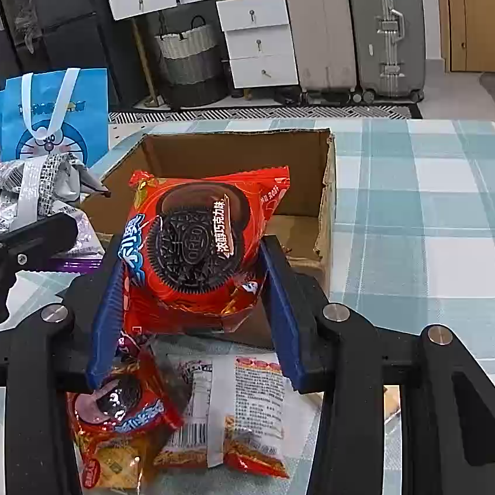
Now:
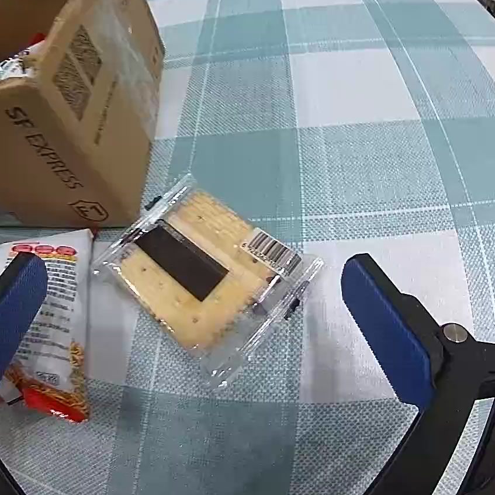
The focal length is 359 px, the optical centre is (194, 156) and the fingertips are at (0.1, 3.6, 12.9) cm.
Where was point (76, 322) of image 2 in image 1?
[283, 415]
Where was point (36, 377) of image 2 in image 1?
[260, 449]
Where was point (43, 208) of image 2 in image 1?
[255, 334]
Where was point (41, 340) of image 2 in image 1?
[267, 425]
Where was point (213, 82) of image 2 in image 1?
[369, 252]
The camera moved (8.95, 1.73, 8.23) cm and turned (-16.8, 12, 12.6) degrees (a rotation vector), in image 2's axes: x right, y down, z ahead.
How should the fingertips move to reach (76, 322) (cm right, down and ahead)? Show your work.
Same point in image 1: (283, 415)
Lens distortion: too large to triangulate
Depth ≈ 13.6 cm
Right of the camera ≈ -5.0 cm
Down from the camera ≈ 7.1 cm
Offset = (right, down, depth) − fingertips = (-5.0, 7.1, 13.6) − (0.1, 3.6, 12.9) = (-5.1, 3.5, 0.7) cm
Between the fingers? no
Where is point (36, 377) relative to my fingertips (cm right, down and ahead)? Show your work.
Same point in image 1: (260, 449)
Lens distortion: too large to triangulate
Depth ≈ 11.0 cm
Right of the camera ≈ -6.1 cm
Down from the camera ≈ 8.6 cm
Offset = (right, down, depth) − fingertips = (-6.1, 8.6, 11.0) − (0.1, 3.6, 12.9) = (-6.2, 5.0, -1.9) cm
Between the fingers? no
